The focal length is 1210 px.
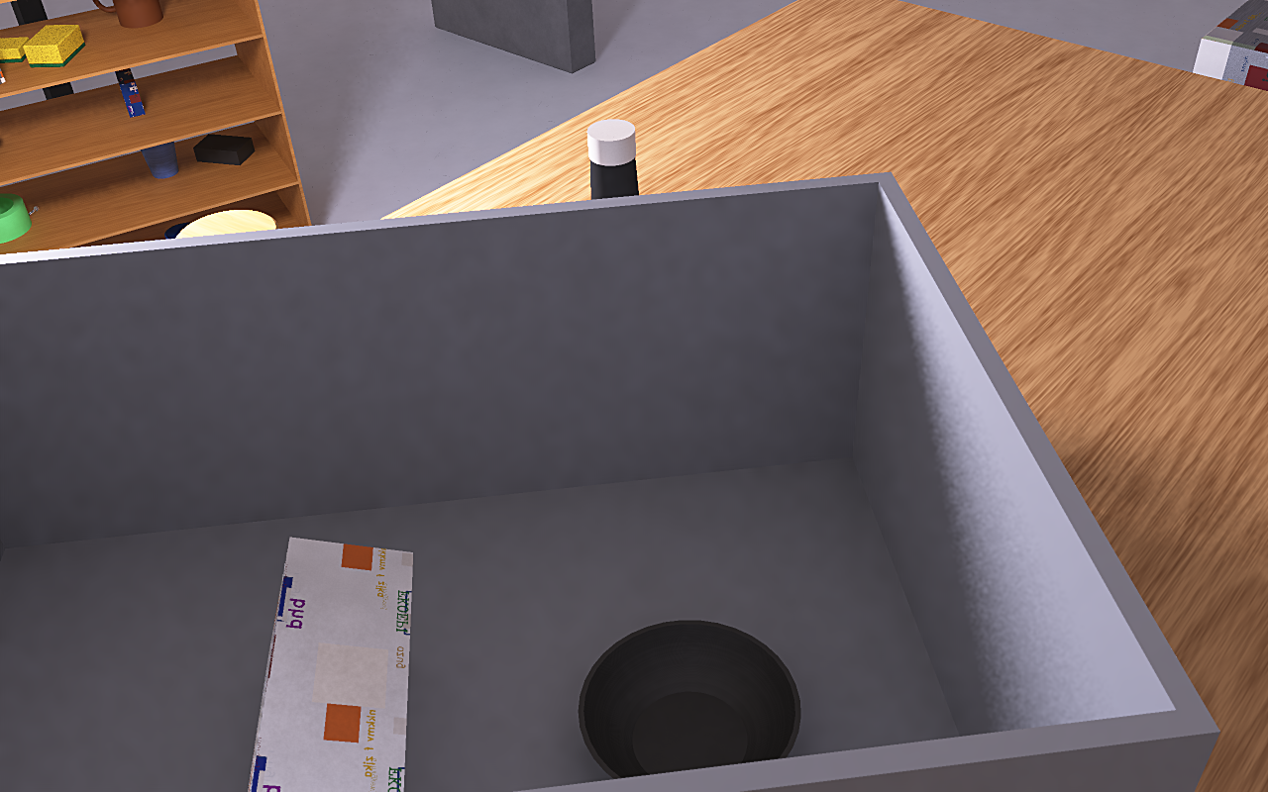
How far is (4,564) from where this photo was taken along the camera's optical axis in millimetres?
799

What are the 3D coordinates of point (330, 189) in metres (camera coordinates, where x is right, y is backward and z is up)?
(-0.678, -2.699, 0.461)

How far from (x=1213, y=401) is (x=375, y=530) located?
60.7 centimetres

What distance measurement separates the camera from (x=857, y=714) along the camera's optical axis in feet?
2.229

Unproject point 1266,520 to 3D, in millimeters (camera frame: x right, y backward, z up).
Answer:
(412, -787, -81)

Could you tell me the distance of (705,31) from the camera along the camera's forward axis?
10.873ft

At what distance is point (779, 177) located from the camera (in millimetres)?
1169

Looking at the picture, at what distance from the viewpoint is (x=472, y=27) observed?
10.833 ft

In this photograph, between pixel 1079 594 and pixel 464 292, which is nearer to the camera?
pixel 1079 594

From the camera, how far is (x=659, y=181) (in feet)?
3.848

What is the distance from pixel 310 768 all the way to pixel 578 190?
2.388 ft

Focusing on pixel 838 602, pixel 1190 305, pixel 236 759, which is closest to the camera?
pixel 236 759

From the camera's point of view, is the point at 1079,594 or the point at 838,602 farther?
the point at 838,602

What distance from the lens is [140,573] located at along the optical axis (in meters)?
0.787

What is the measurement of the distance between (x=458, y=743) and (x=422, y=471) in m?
0.202

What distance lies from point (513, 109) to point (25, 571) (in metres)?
2.340

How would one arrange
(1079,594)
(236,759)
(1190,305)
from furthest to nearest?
(1190,305) → (236,759) → (1079,594)

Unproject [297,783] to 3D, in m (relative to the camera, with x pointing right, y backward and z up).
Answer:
(-0.149, -0.536, -0.172)

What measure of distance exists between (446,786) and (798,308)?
354 mm

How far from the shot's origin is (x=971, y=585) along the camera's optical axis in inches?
24.39

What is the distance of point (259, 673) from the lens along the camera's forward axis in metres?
0.719

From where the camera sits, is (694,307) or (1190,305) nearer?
(694,307)

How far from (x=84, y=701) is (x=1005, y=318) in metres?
0.718
